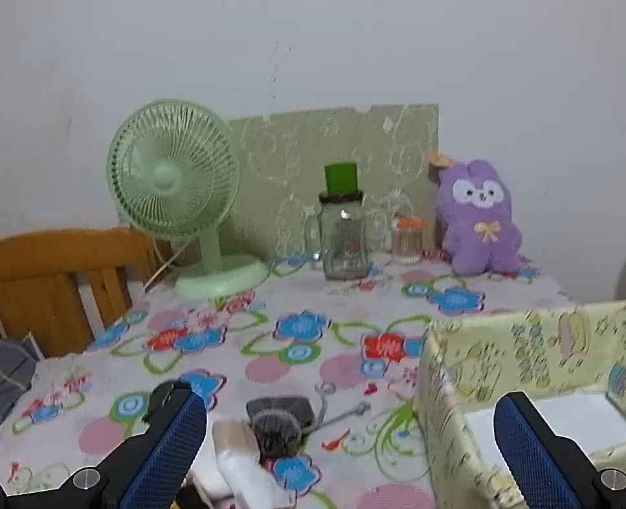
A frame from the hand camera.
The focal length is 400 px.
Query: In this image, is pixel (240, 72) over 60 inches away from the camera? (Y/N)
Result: N
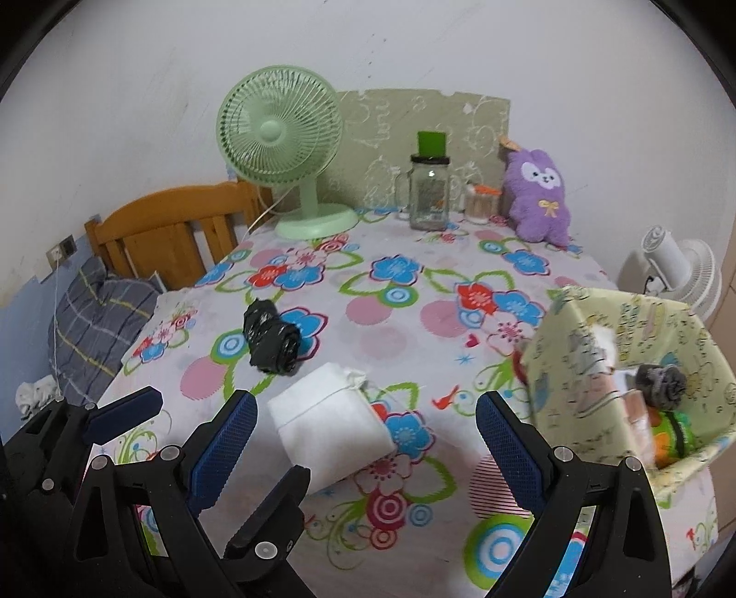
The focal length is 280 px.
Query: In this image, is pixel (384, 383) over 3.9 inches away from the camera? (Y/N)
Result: Y
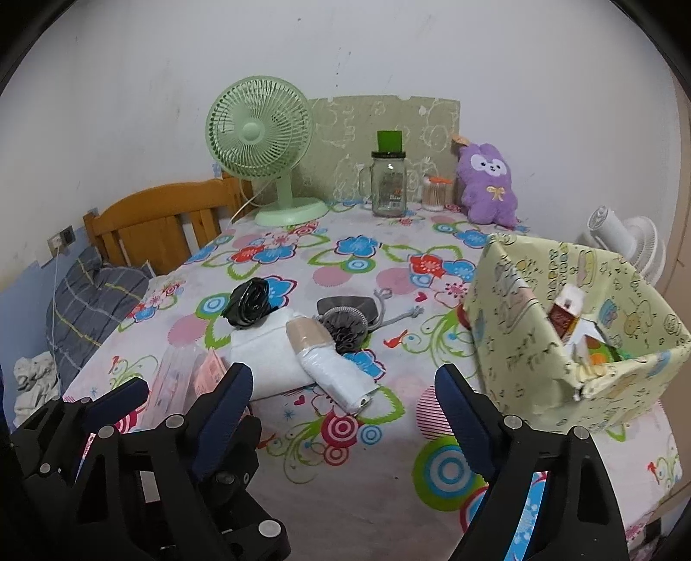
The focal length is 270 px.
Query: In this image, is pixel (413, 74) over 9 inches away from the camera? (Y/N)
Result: Y
